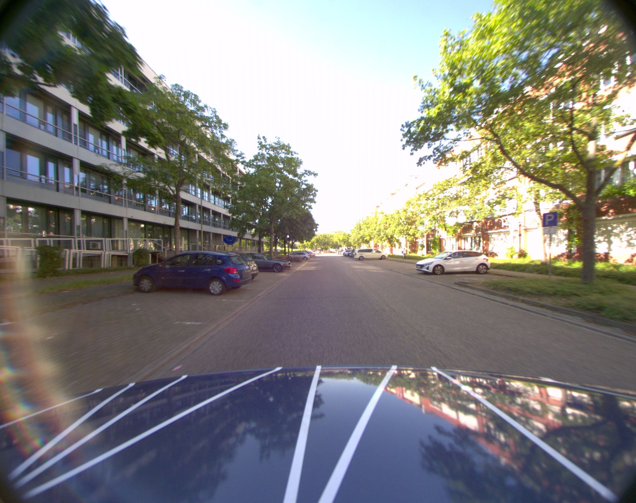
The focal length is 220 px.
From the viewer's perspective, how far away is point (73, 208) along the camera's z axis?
15361 mm

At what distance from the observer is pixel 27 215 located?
1389 cm

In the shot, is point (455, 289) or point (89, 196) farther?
point (89, 196)

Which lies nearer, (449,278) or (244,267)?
(244,267)

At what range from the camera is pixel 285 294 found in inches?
344

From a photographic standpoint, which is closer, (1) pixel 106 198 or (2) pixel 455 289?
(2) pixel 455 289

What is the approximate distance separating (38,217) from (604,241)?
3668 centimetres

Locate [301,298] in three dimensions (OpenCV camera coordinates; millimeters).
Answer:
(-625, 1559, 7869)

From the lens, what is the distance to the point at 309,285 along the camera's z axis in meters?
11.0

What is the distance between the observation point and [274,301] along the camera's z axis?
7527mm

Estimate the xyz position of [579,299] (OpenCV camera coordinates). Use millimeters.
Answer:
(7277, 1280, 6250)

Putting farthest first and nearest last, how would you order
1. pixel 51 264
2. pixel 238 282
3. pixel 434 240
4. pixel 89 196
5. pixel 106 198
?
pixel 434 240
pixel 106 198
pixel 89 196
pixel 51 264
pixel 238 282

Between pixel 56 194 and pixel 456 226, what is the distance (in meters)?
36.6

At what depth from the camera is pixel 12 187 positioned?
12.3m

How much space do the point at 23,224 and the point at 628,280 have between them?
103 feet

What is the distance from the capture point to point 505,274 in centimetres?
1268

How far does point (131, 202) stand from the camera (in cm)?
2009

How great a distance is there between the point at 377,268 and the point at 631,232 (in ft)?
49.3

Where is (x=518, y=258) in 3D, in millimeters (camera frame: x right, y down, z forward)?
(17191, 384, 19304)

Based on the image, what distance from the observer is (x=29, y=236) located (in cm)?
1311

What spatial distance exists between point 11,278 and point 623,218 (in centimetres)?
3143

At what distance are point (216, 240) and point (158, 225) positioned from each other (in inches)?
517

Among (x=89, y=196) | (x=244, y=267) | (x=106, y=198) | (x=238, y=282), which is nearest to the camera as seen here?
(x=238, y=282)
